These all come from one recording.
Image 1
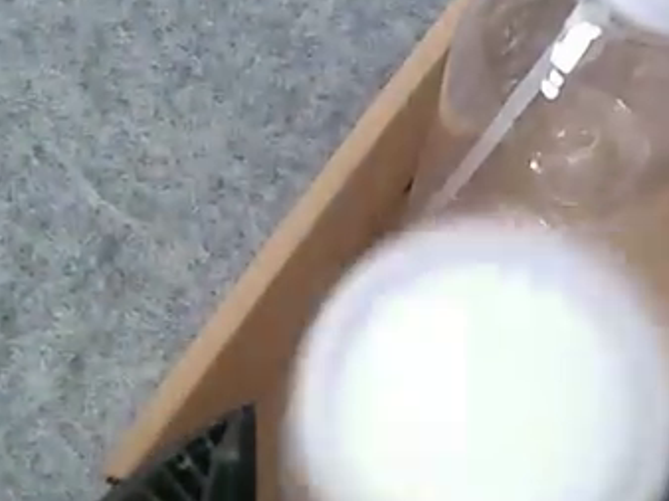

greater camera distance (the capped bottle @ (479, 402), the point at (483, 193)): the point at (483, 193)
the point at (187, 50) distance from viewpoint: 228 mm
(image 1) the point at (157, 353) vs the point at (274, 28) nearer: the point at (157, 353)
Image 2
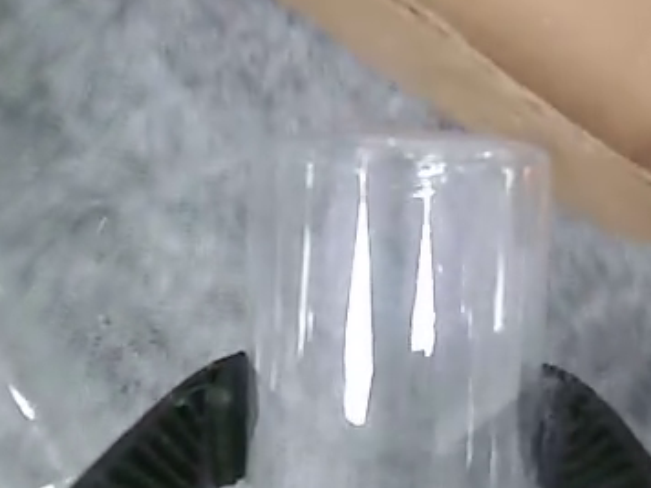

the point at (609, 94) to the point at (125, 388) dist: 107 mm
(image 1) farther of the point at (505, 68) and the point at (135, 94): the point at (135, 94)
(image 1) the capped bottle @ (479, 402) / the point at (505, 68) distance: 52 mm
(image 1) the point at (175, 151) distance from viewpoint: 215 mm
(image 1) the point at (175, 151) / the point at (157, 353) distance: 51 mm
